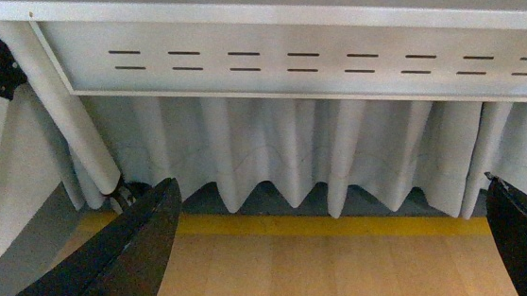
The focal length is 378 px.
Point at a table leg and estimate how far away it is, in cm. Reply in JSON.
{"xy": [64, 115], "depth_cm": 56.9}
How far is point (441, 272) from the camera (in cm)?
71.7
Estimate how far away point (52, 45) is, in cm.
48.2
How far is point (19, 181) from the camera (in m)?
0.636
